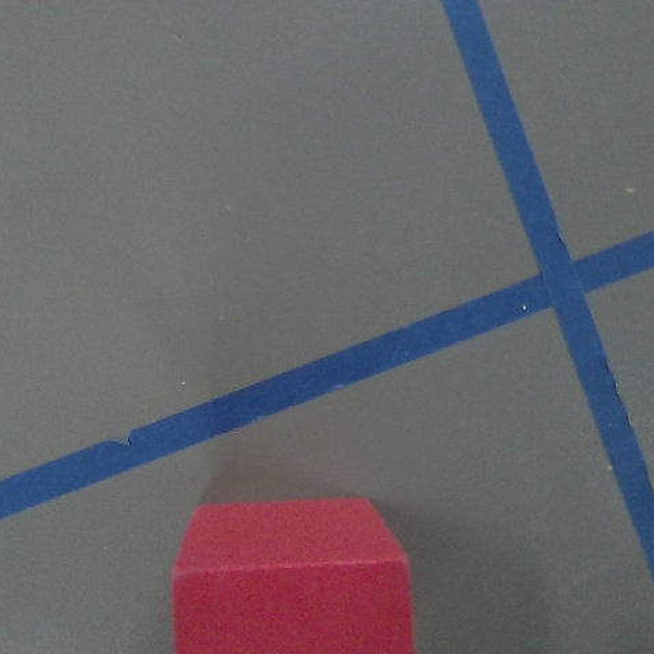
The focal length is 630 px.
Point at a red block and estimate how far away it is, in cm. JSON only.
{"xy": [274, 578], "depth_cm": 12.9}
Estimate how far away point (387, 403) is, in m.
0.182
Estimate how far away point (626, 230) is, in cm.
18.6
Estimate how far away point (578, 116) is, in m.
0.185
